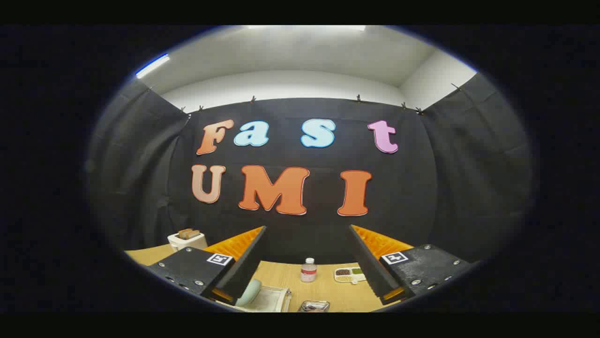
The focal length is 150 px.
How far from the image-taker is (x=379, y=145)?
72.8 cm

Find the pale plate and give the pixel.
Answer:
[251, 291]

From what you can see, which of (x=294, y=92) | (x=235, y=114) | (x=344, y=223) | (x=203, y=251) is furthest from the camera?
(x=294, y=92)

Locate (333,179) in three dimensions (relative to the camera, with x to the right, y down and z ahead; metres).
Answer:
(0.136, 0.021, 0.709)

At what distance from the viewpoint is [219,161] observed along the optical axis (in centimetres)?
77.2

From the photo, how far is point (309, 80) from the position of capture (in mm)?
1233

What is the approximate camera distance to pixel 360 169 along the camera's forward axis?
71.1 cm

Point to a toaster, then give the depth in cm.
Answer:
[184,243], 44.2 cm

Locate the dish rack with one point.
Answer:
(270, 300)

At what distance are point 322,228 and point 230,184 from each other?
0.528 metres

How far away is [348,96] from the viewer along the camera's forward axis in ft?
3.976

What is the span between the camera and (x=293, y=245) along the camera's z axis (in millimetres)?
661

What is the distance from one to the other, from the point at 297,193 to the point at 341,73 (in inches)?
60.70

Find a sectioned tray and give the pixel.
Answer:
(348, 274)

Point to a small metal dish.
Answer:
(314, 306)

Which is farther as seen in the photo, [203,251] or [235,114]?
[235,114]

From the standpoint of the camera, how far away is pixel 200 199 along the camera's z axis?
743 mm

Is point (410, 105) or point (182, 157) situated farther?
point (410, 105)

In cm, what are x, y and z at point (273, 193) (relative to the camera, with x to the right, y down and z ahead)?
(-14.3, 10.0, 71.1)

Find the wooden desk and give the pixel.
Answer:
(328, 293)

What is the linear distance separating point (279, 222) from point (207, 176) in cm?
50.6

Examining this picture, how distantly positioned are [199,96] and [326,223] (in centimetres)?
179.0

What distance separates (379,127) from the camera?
744 millimetres
